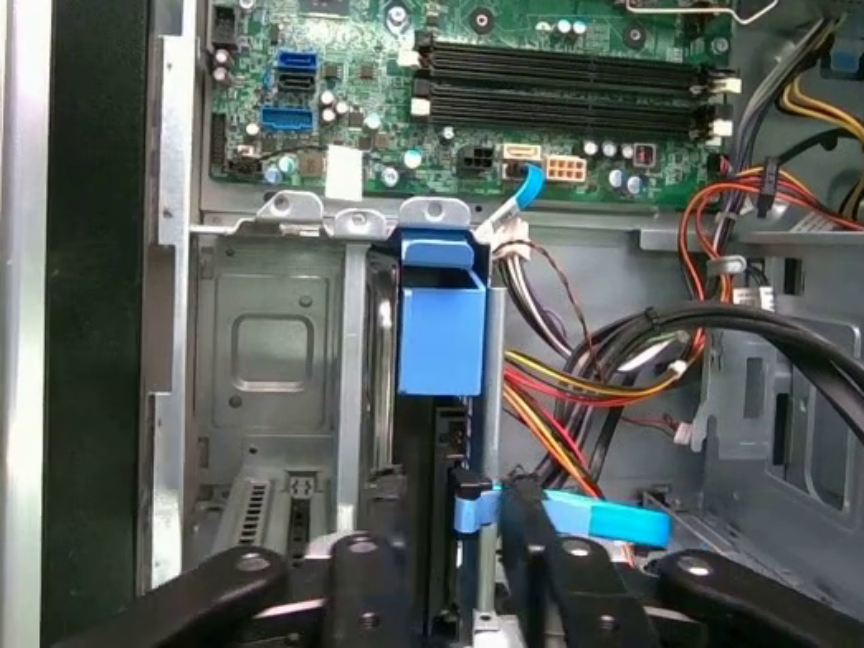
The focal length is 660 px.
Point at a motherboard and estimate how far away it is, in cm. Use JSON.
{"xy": [418, 19], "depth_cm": 29.7}
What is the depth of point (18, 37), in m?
0.292
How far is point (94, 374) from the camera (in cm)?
13.4
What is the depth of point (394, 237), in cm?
16.1
